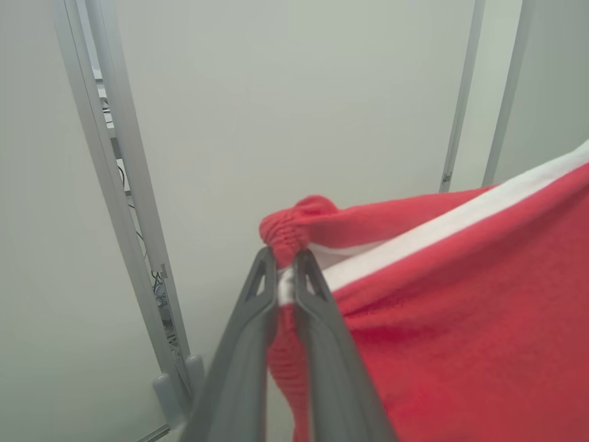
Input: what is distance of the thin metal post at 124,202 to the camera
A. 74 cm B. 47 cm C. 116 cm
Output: B
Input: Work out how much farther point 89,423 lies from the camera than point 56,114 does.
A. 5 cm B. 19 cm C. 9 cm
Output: B
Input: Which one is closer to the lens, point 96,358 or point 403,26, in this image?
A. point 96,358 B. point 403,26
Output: A
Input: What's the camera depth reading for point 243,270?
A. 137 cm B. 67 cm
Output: B
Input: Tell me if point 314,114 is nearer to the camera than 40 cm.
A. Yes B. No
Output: B
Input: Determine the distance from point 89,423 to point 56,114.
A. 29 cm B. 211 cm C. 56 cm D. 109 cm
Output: C
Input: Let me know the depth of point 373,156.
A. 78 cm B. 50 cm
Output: A
